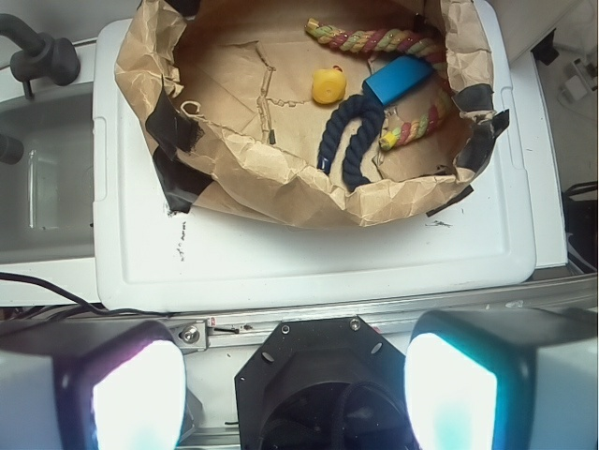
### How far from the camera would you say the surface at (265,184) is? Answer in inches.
It's about 6.9 inches away.

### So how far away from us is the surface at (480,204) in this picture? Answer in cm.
Maybe 27.3 centimeters.

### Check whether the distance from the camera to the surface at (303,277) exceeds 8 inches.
yes

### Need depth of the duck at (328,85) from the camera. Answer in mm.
It's about 271 millimeters away.

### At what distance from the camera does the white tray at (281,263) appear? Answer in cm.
The depth is 27.4 centimeters.

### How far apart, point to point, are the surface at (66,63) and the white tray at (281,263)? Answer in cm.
About 29.4 centimeters, straight-line.

